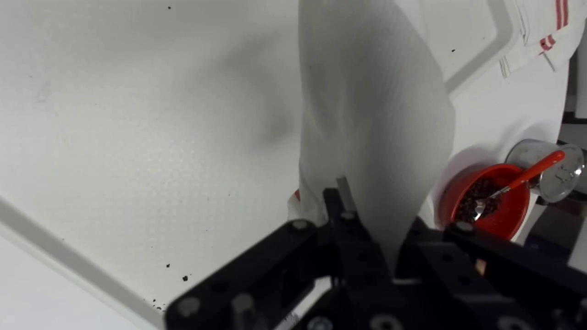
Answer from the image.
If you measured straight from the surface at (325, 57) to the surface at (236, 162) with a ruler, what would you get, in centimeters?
28.1cm
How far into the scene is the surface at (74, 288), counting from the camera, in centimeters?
39.8cm
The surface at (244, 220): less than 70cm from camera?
yes
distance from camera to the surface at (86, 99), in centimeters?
34.5cm
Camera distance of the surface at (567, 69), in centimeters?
57.0cm
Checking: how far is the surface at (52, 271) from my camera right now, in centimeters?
38.4cm
